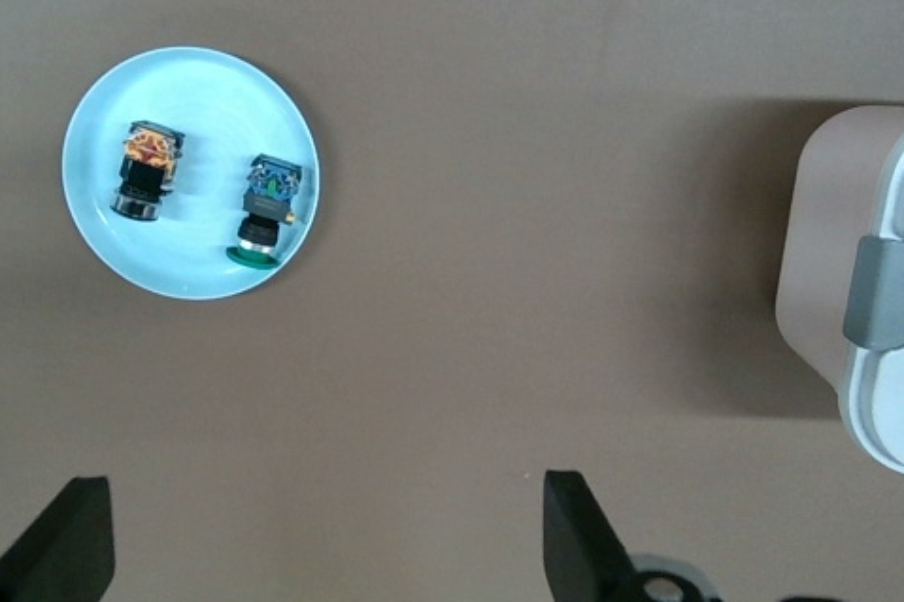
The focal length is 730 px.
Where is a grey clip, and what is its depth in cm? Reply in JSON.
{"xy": [884, 291], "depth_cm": 40.8}
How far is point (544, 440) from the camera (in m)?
0.597
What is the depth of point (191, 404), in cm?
58.8
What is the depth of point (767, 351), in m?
0.581
